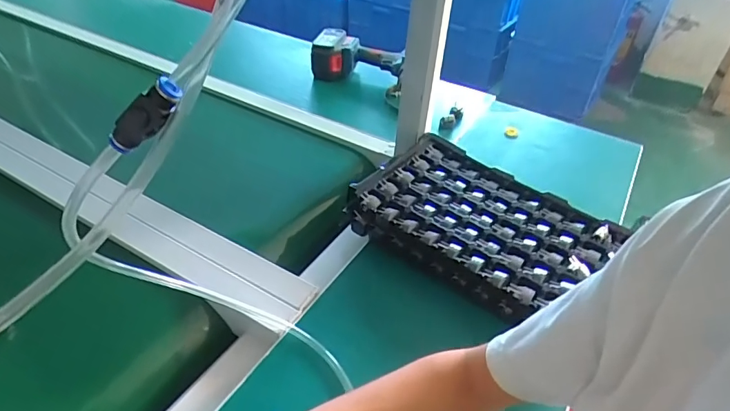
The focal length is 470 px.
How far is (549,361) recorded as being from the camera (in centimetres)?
32.6

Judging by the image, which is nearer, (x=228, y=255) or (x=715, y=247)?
(x=715, y=247)

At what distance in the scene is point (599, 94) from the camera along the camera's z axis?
233.8cm

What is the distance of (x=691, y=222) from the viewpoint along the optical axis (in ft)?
0.808

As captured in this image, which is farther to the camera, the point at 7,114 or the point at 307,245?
the point at 7,114

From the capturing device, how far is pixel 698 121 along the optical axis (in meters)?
2.374

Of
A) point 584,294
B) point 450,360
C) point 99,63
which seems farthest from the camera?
point 99,63

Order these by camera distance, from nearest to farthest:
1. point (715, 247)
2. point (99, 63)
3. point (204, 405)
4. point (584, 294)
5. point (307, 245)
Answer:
point (715, 247) < point (584, 294) < point (204, 405) < point (307, 245) < point (99, 63)

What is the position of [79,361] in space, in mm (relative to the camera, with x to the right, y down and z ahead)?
(-384, 210, 637)

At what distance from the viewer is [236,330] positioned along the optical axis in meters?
0.587

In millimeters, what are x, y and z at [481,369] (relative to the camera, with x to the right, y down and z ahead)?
(99, 140, 397)

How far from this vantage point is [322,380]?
498mm

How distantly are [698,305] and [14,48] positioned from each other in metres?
1.681

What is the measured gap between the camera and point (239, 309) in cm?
52.6

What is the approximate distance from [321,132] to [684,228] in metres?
0.697

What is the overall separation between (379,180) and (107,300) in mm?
404

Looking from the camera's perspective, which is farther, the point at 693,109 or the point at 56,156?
the point at 693,109

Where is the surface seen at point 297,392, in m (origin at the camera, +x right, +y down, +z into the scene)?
(-0.072, 0.197, 0.495)

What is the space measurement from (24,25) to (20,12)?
0.034 m

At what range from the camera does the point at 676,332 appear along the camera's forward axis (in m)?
0.247

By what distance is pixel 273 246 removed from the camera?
34.77 inches

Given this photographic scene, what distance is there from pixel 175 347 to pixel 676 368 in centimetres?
62.1

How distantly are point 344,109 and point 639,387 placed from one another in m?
0.779
